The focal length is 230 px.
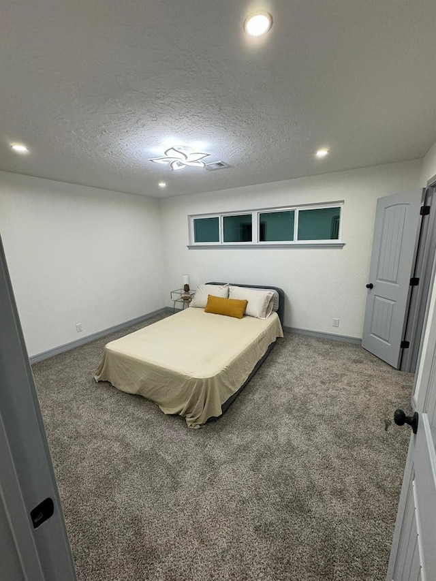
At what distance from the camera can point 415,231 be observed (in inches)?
97.3

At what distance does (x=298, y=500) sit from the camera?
1426 mm

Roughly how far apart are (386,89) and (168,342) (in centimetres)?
267

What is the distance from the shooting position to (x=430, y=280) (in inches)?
86.1

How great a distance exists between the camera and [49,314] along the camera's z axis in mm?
3227

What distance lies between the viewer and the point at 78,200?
3.44m

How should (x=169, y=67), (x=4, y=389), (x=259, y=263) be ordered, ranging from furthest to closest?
(x=259, y=263)
(x=169, y=67)
(x=4, y=389)

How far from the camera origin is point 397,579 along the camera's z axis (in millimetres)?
831

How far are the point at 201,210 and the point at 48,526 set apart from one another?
4.25 meters

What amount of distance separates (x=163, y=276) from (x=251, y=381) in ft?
10.4

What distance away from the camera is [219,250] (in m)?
4.31

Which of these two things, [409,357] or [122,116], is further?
[409,357]

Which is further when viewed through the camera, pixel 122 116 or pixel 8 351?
pixel 122 116

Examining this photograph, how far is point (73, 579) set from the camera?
2.33ft

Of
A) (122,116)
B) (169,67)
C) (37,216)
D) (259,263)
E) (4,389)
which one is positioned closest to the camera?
(4,389)

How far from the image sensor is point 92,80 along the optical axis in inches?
51.0

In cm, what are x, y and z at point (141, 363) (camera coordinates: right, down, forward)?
(-74, 70, 225)

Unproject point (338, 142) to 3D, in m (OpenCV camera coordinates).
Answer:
(1.12, -1.38, 2.18)

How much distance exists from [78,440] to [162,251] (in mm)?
3684

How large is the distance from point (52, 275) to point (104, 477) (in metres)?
2.66

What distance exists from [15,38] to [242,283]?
3.57m

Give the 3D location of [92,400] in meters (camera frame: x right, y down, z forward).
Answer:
(-1.25, 1.11, 2.35)

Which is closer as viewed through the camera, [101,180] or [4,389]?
[4,389]
